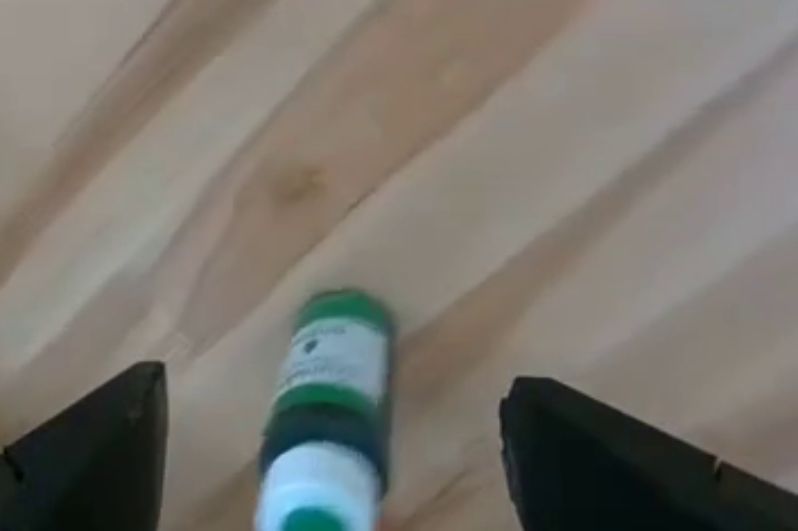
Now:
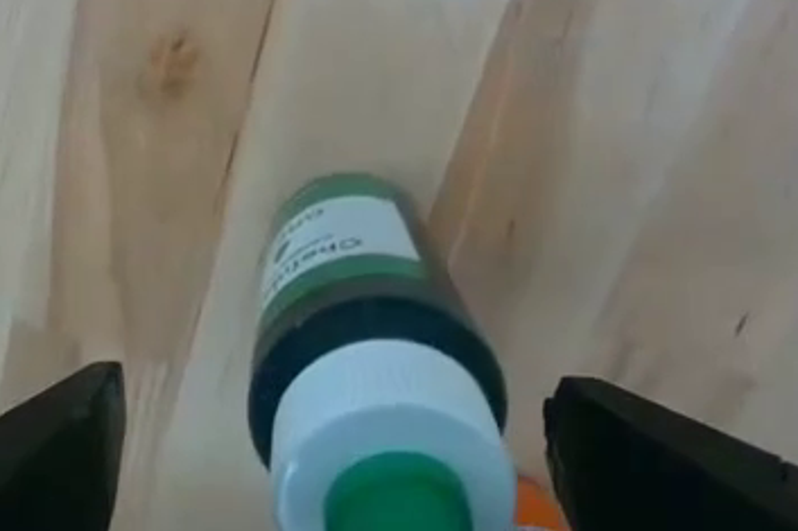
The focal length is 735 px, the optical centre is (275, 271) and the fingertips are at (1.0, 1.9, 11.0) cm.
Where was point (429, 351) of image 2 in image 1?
[357, 457]
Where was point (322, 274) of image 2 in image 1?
[327, 390]
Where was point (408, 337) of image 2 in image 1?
[350, 445]
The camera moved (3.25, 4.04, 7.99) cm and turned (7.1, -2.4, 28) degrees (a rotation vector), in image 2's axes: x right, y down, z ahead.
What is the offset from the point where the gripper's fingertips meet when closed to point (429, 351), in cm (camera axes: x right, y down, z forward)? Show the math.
In image 1: (357, 457)
Lens distortion: small
With the camera's turn undone = (357, 457) rotated by (-7.1, 2.4, -28) degrees = (494, 484)
Disparity in y = 484 - 351 = 133 px
Pixels from centre = 484 - 271 = 213 px
Depth = (focal length * move down - pixels from centre * move ahead) / disparity = (735 * 4.04 - 213 * 7.99) / 133 = (2969.4 - 1701.87) / 133 = 1267.53 / 133 = 9.5 cm
Right of the camera = (x - centre x) * depth / focal length = (429 - 275) * 9.5 / 735 = 2.0 cm
Down from the camera = (y - centre y) * depth / focal length = (351 - 271) * 9.5 / 735 = 1.0 cm
From the fingertips = (right, down, depth) - fingertips = (2.0, 1.0, 9.5) - (1.0, 1.9, 11.0) = (1.0, -0.9, -1.5) cm
Would the fingertips close on that exact spot? maybe
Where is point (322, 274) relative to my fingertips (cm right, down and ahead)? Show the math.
In image 1: (327, 390)
Lens distortion: small
With the camera's turn undone = (327, 390) rotated by (-7.1, 2.4, -28) degrees = (432, 436)
Disparity in y = 436 - 274 = 162 px
Pixels from centre = 436 - 271 = 165 px
Depth = (focal length * move down - pixels from centre * move ahead) / disparity = (735 * 4.04 - 165 * 7.99) / 162 = (2969.4 - 1318.35) / 162 = 1651.05 / 162 = 10.2 cm
Right of the camera = (x - centre x) * depth / focal length = (322 - 275) * 10.2 / 735 = 0.7 cm
Down from the camera = (y - centre y) * depth / focal length = (274 - 271) * 10.2 / 735 = 0.0 cm
From the fingertips = (right, down, depth) - fingertips = (0.7, 0.0, 10.2) - (1.0, 1.9, 11.0) = (-0.3, -1.9, -0.8) cm
Would the fingertips close on that exact spot? no
